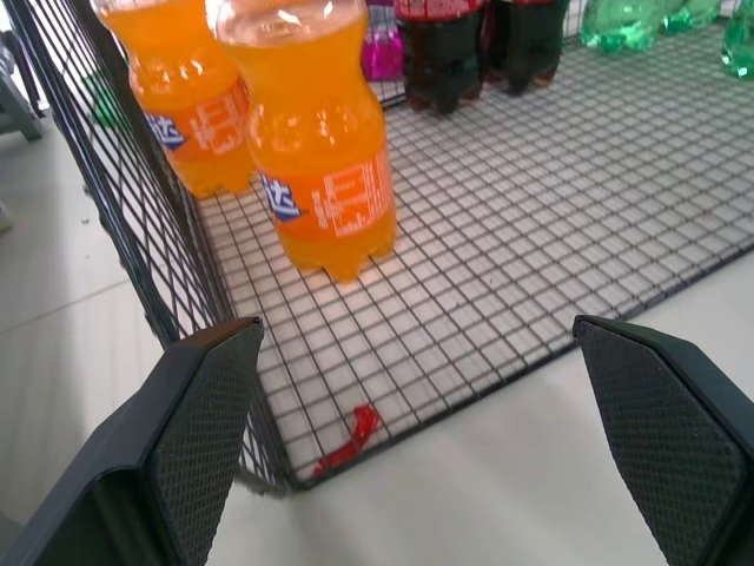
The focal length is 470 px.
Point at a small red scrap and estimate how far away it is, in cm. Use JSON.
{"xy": [366, 421], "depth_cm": 18.6}
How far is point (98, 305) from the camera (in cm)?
26.0
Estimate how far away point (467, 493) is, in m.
0.162
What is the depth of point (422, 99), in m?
0.345
